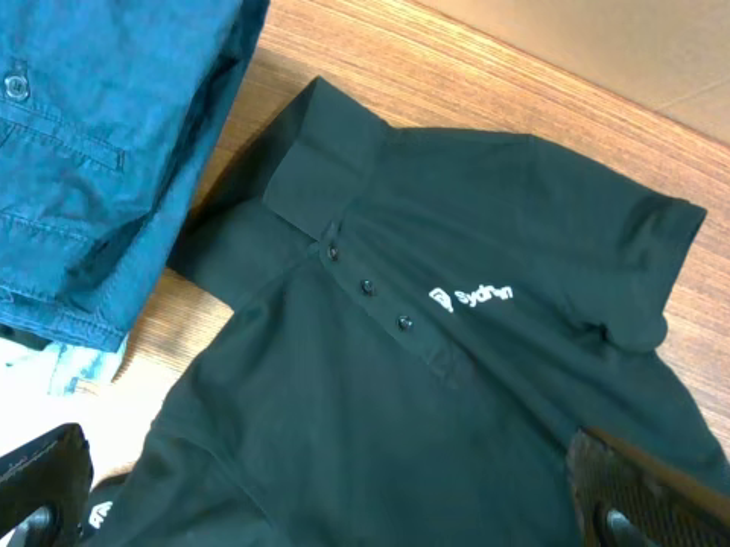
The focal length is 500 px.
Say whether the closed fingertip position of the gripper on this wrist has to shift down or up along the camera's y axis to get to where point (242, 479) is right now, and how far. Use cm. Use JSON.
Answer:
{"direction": "down", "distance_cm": 10.7}

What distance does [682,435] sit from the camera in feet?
1.328

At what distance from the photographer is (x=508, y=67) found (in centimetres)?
42.7

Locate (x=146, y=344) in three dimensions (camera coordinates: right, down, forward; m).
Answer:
(-0.156, 0.050, 0.341)

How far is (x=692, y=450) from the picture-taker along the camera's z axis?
1.332ft

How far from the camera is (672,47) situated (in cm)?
37.3

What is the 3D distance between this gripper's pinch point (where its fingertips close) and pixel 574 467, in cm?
4.8

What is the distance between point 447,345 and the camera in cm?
38.0

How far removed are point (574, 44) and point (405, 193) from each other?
0.182m

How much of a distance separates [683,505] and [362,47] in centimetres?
39.9

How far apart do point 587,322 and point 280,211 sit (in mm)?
261

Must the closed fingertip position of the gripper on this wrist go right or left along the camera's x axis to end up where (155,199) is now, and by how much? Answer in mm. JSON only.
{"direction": "left", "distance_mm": 115}

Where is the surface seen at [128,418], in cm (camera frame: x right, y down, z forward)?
(-16.6, 10.2, 33.4)

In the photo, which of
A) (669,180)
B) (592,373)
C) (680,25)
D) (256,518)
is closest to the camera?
(256,518)

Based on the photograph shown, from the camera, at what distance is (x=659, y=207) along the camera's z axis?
435 millimetres

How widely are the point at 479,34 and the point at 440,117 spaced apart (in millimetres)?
84

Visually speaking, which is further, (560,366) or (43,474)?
(560,366)

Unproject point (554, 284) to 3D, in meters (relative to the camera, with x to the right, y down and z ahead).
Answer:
(0.152, 0.009, 0.409)

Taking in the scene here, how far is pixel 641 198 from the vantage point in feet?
1.425

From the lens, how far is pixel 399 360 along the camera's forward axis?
1.231 feet

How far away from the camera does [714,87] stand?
399mm

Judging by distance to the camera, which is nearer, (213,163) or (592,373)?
(213,163)

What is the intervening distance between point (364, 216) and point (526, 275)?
14.0 cm

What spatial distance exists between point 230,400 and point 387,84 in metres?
0.275

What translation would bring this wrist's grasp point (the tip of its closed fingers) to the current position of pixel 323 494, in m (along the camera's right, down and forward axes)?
(-0.022, 0.121, 0.248)

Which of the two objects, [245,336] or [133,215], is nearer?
[133,215]

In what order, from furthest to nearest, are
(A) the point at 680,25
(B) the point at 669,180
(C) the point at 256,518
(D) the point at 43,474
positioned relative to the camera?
(B) the point at 669,180, (A) the point at 680,25, (C) the point at 256,518, (D) the point at 43,474
